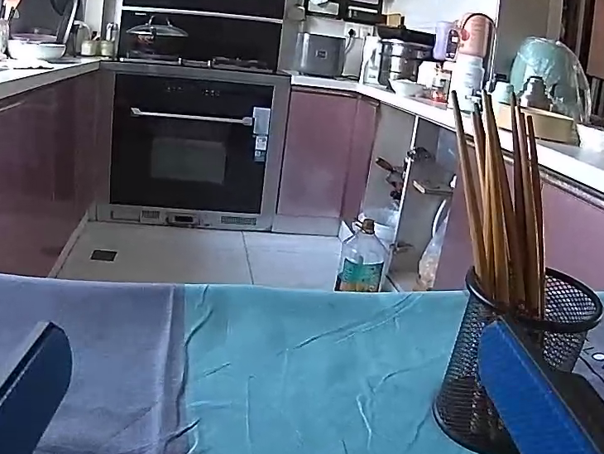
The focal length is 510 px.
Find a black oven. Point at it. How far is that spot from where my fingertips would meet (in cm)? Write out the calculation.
Where the fingertips would meet: at (273, 312), depth: about 13.1 cm
Black oven: at (197, 143), depth: about 253.1 cm
Ahead = object depth - fingertip depth = 253.1 - 13.1 = 240.0 cm
Right of the fingertips: about -38.5 cm
Down from the fingertips: about -21.2 cm
Distance = sqrt(ahead^2 + right^2 + down^2) = sqrt(240.0^2 + (-38.5)^2 + (-21.2)^2) = 244.0 cm
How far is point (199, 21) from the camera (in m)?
2.76
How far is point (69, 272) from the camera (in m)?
1.93
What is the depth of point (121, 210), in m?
2.57
